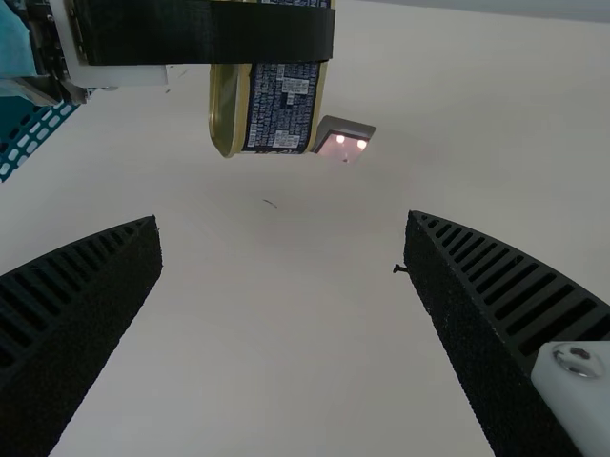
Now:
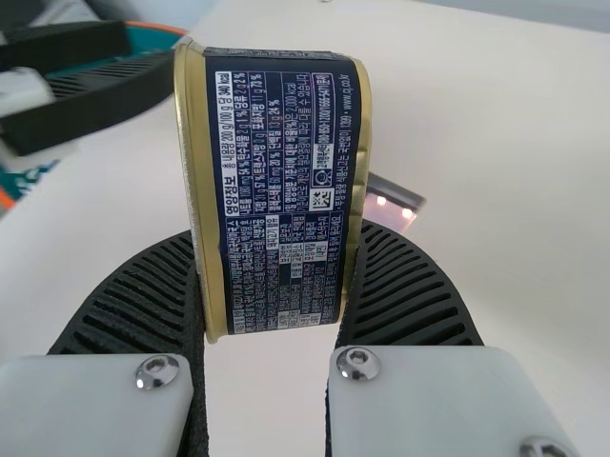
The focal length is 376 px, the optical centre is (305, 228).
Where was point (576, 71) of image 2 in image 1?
[473, 33]
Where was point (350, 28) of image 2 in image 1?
hidden
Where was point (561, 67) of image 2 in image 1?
[463, 31]
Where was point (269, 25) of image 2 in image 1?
hidden
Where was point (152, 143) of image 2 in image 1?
[140, 115]
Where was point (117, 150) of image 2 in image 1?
[106, 125]
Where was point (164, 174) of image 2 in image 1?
[157, 137]
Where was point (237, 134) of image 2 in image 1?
out of view
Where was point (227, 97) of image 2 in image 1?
out of view
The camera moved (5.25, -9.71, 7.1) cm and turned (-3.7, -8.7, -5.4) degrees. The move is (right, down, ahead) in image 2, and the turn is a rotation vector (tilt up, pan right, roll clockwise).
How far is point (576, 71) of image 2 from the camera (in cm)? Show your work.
In image 1: (473, 33)
Lens distortion: small
Without the rotation = (473, 33) rotated by (3.7, 8.7, 5.4) degrees = (577, 3)
Shift in y = 3 - 71 = -68 px
Pixels from centre = 3 - 228 = -225 px
Depth = (focal length × move down - pixels from centre × move ahead) / shift = (376 × (-9.71) - (-225) × 7.1) / (-68) = (-3650.96 - (-1597.5)) / (-68) = -2053.46 / (-68) = 30.2 cm
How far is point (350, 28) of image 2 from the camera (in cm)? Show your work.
In image 1: hidden, so can't triangulate
Estimated depth ≈ 41.3 cm
